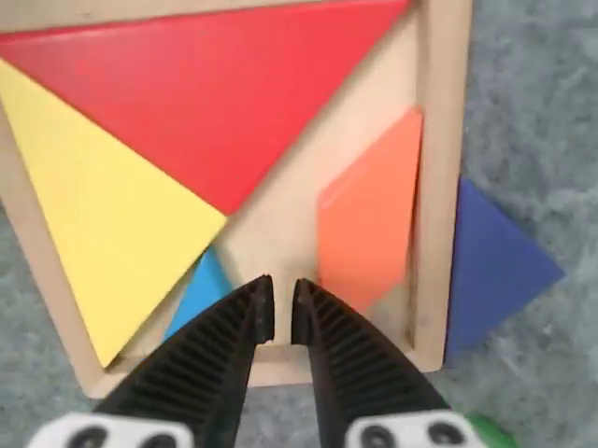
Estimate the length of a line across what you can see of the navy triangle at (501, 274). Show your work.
Real size ≈ 3.4 cm
Opposite edges: (452, 271), (556, 279)
Apparent size = √((556 - 452)² + (279 - 271)²) = 104 px
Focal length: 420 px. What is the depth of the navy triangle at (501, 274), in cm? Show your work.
Distance = focal length · real size / apparent size = 420 · 3.4 / 104 = 13.7 cm
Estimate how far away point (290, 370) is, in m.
0.151
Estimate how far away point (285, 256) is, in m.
0.137
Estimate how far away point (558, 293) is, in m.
0.147
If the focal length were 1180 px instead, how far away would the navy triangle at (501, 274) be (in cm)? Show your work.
Distance = focal length · real size / apparent size = 1180 · 3.4 / 104 = 38.6 cm
